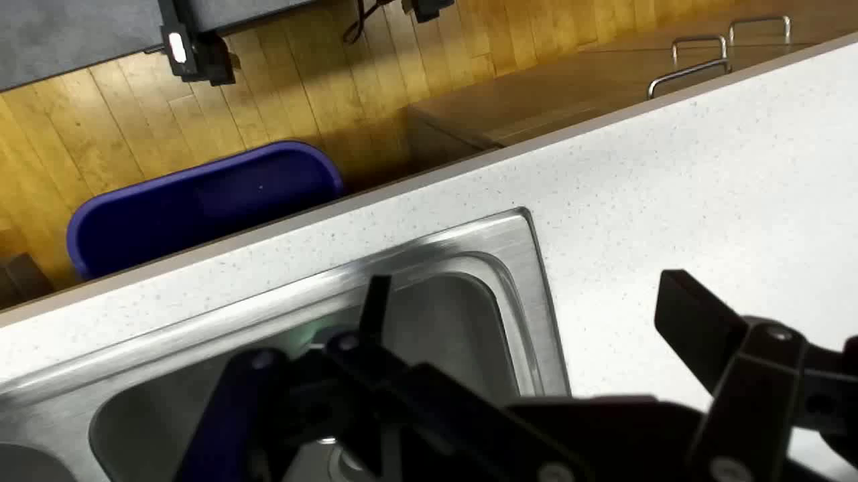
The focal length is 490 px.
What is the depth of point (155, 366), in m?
0.386
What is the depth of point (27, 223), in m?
1.090
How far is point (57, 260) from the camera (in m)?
1.133
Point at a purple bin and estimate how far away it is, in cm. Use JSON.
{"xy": [207, 201], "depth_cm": 102.5}
